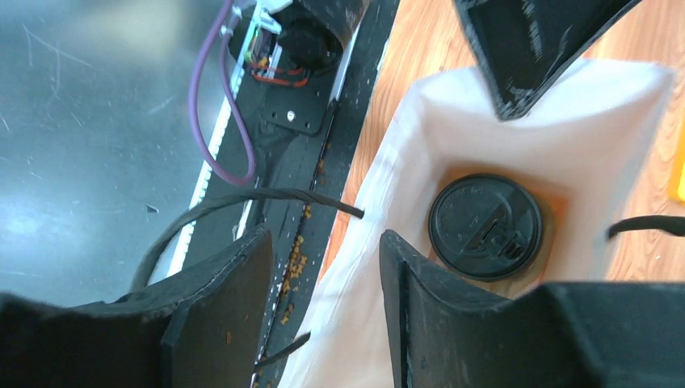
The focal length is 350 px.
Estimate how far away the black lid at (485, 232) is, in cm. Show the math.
Real span ≈ 8.6 cm
Edges: (485, 174), (485, 280)
Span in pixels = 280 - 174 = 106 px
Depth = focal length × real span / span in pixels = 350 × 8.6 / 106 = 28.4 cm
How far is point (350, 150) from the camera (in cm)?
42.8
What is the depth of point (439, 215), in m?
0.293
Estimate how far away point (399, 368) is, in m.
0.091
